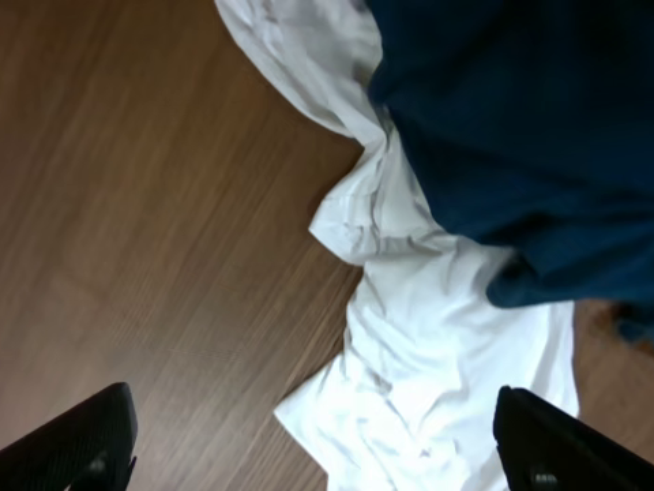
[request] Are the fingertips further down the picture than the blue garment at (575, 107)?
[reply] Yes.
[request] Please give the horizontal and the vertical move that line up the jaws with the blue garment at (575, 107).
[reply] Aiming the tool tip at the blue garment without moving forward requires 5.5 in to the right and 1.5 in up.
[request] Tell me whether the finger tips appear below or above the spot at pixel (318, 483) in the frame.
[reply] The finger tips appear above the spot at pixel (318, 483) in the frame.
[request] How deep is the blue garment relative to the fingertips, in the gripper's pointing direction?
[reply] Measured along the approach axis, the fingertips are short of the blue garment by 7.3 in.
